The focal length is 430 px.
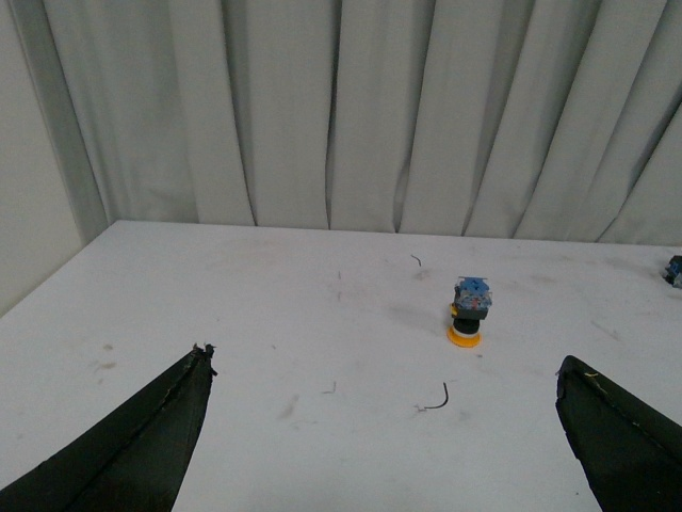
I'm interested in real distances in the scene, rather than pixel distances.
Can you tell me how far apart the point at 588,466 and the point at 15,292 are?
632 millimetres

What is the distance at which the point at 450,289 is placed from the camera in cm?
58.0

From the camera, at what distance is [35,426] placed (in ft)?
1.226

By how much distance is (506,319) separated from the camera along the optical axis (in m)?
0.528

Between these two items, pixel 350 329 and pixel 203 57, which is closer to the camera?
pixel 350 329

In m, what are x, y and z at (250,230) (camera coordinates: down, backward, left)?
(-0.051, -0.703, 0.151)

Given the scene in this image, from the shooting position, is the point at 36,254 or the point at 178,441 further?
the point at 36,254

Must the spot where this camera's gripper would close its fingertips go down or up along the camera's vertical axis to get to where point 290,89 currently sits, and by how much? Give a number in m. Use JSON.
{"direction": "up", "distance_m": 0.252}

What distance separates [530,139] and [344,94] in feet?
0.888

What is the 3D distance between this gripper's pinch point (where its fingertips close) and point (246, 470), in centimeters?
29.8

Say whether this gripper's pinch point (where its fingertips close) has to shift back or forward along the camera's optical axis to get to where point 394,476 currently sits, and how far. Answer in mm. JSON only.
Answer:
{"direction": "forward", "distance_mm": 245}

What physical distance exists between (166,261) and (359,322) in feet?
0.994

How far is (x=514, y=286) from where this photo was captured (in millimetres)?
591

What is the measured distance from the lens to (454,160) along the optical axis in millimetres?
619

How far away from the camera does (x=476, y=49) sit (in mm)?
524

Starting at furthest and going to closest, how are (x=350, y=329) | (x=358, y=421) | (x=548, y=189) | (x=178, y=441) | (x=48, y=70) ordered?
(x=548, y=189)
(x=48, y=70)
(x=350, y=329)
(x=358, y=421)
(x=178, y=441)

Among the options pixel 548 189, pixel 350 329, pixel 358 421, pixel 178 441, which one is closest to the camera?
pixel 178 441

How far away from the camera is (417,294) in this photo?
565 millimetres

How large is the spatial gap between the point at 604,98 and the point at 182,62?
550 mm

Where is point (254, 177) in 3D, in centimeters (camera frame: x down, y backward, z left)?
(-13.0, -65.7, 13.6)

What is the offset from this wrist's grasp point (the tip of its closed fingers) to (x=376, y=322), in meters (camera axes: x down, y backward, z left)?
(0.052, -0.413, -0.033)

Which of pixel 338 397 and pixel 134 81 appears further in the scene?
pixel 134 81

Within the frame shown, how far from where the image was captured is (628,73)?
527 millimetres

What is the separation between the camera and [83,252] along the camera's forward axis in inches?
24.89

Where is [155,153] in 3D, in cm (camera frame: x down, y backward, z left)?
(-16.6, -64.6, 28.6)

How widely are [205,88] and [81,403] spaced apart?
0.406 meters

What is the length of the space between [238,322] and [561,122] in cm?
50.7
